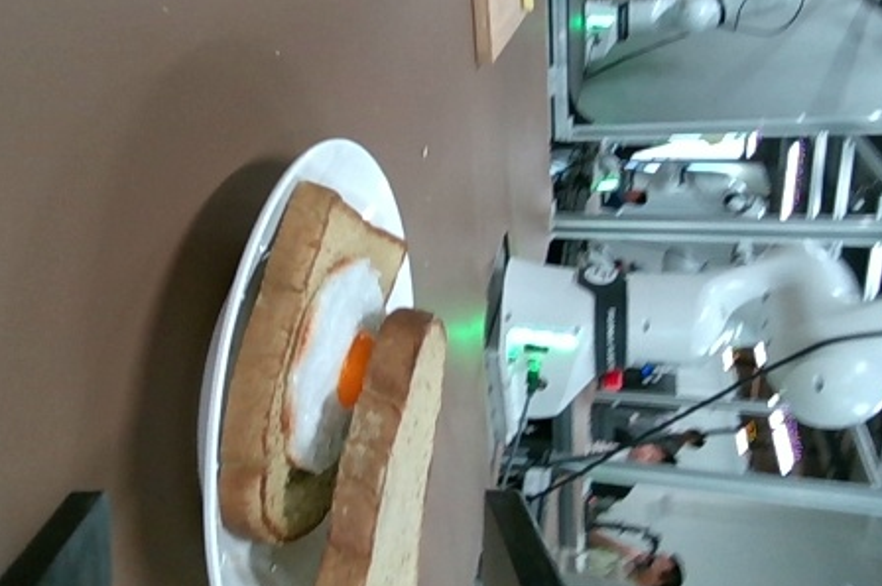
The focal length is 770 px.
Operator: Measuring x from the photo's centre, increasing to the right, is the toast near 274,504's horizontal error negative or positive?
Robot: Negative
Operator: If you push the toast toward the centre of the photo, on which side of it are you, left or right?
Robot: Left
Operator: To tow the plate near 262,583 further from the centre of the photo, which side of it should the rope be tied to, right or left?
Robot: Left
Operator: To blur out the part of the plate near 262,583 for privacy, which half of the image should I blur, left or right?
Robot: Left
